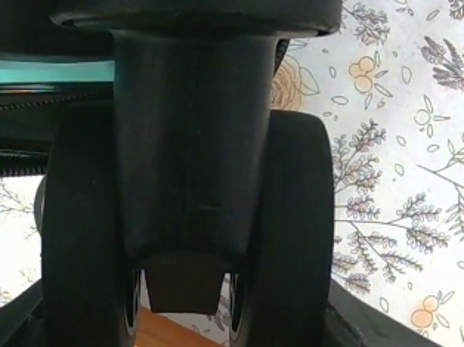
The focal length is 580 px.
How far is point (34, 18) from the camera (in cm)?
8.9
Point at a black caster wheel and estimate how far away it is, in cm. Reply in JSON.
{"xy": [282, 281], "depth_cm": 10.1}
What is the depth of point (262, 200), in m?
0.101
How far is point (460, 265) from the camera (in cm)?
32.0
